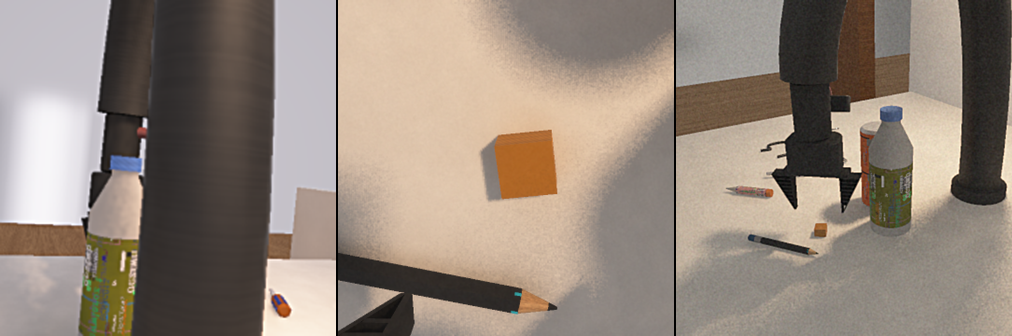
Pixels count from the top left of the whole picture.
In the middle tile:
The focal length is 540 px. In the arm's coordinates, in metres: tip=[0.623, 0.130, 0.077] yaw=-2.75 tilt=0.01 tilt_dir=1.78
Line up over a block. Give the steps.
Block: at (526, 164)
Going straight down, the gripper lands at: (548, 216)
Gap right in the image ≈ -0.007 m
Gap up in the image ≈ 0.023 m
Image right, in the arm's axes = (cos(yaw), sin(yaw)) = (cos(-2.75), sin(-2.75)) = (-0.924, -0.382)
Image up, in the arm's axes = (-sin(yaw), cos(yaw)) = (0.382, -0.924)
Move = gap right × image right + gap up × image up = -0.007 × (-0.924, -0.382) + 0.023 × (0.382, -0.924) = (0.015, -0.019) m
Goal = tip + move = (0.623, 0.130) + (0.015, -0.019) = (0.638, 0.111) m
Length of the move = √(0.015² + (-0.019)²) = 0.024 m
Lined up to begin with (within 0.02 m)? 0.024 ≥ 0.02, so no
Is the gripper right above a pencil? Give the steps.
Pencil: at (395, 277)
Going straight down, the gripper lands at: (548, 216)
Gap right in the image ≈ -0.050 m
Gap up in the image ≈ -0.018 m
Image right, in the arm's axes = (cos(yaw), sin(yaw)) = (cos(-2.75), sin(-2.75)) = (-0.924, -0.382)
Image up, in the arm's axes = (-sin(yaw), cos(yaw)) = (0.382, -0.924)
Move = gap right × image right + gap up × image up = -0.050 × (-0.924, -0.382) + (-0.018) × (0.382, -0.924) = (0.039, 0.036) m
Goal = tip + move = (0.623, 0.130) + (0.039, 0.036) = (0.662, 0.166) m
Length of the move = √(0.039² + 0.036²) = 0.053 m
Lined up (within 0.02 m)? 0.053 ≥ 0.02, so no
